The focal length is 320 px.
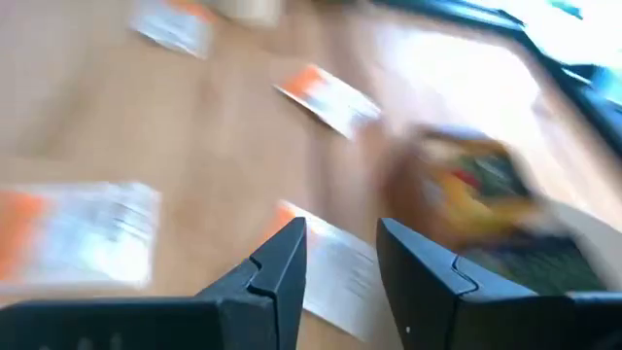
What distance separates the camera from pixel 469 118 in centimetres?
38.0

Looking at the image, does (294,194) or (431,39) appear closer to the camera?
(294,194)

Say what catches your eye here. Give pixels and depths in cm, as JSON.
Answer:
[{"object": "packet", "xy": [334, 267], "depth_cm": 22.3}]

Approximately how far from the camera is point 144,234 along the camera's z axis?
0.669ft

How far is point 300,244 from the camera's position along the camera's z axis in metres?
0.084

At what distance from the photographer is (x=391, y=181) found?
26.4cm

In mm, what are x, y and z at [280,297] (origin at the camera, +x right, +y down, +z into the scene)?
(-7, 24, 62)

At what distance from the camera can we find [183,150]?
0.248 metres

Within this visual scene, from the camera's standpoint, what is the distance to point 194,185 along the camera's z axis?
23.4 centimetres

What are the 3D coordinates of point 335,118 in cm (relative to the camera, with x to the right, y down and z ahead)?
(1.8, -5.8, 31.3)

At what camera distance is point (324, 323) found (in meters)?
0.202

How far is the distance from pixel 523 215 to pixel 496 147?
5.8 cm

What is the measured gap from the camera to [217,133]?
267 millimetres

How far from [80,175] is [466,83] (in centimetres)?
43.7

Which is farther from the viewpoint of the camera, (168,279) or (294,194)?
(294,194)

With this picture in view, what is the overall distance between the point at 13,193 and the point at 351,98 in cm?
28.4

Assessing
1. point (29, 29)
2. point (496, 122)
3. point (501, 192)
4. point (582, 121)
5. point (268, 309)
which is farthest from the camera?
point (582, 121)

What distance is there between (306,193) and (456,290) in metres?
0.199
